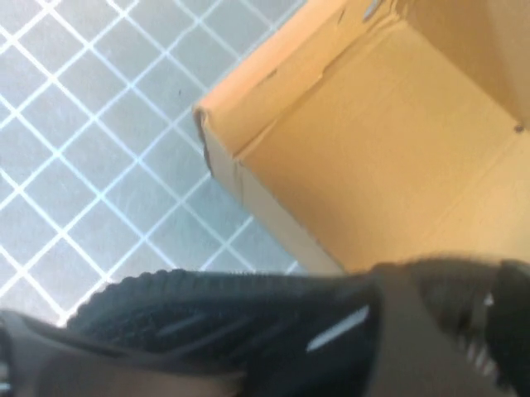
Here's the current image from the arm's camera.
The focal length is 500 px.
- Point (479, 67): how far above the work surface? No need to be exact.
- 1 inch
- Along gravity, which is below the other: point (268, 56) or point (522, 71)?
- point (522, 71)
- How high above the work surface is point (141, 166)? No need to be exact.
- 0 inches
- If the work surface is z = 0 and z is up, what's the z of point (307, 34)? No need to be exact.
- 4 inches
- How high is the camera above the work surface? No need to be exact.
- 15 inches
